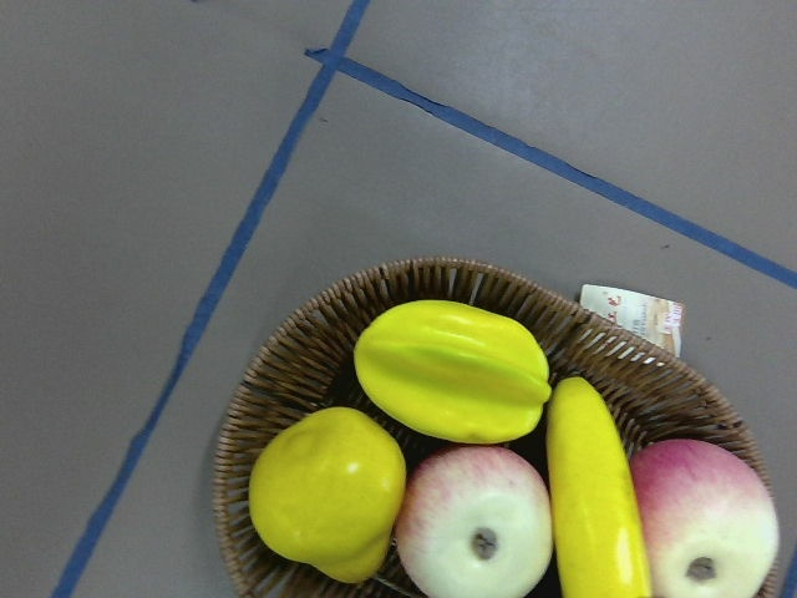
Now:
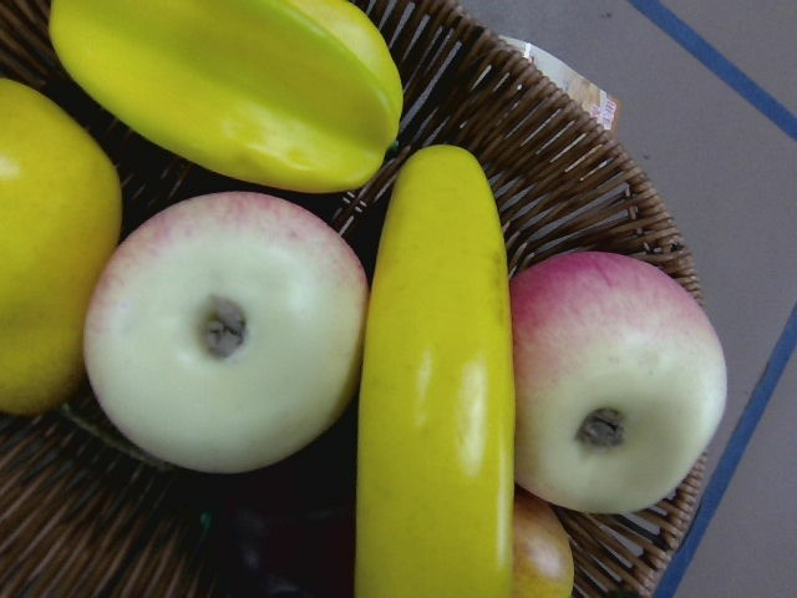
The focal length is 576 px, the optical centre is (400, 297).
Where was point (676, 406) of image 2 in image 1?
[746, 553]
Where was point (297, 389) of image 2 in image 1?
[527, 571]
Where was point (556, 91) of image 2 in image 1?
[641, 342]
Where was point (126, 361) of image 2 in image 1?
[440, 567]
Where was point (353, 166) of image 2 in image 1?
[528, 421]
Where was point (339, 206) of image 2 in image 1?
hidden
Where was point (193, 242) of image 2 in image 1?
[463, 499]
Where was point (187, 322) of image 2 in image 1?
[468, 543]
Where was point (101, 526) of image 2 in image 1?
out of view
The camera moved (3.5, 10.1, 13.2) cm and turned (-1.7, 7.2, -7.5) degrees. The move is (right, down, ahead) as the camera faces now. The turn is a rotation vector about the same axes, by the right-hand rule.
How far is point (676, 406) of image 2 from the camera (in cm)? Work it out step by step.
Same point in image 1: (746, 553)
Lens distortion: small
Corrected for the turn = (746, 553) rotated by (1.7, -7.2, 7.5) degrees = (619, 554)
Parallax in y = 554 - 406 = 148 px
Pixels from centre = 554 - 297 = 257 px
Depth = (focal length * move down - pixels from centre * move ahead) / parallax = (576 * 10.1 - 257 * 13.2) / 148 = (5817.6 - 3392.4) / 148 = 2425.2 / 148 = 16.4 cm
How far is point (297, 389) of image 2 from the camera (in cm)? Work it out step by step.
Same point in image 1: (527, 571)
Lens distortion: small
Corrected for the turn = (527, 571) rotated by (1.7, -7.2, 7.5) degrees = (417, 555)
Parallax in y = 555 - 389 = 166 px
Pixels from centre = 555 - 297 = 258 px
Depth = (focal length * move down - pixels from centre * move ahead) / parallax = (576 * 10.1 - 258 * 13.2) / 166 = (5817.6 - 3405.6) / 166 = 2412 / 166 = 14.5 cm
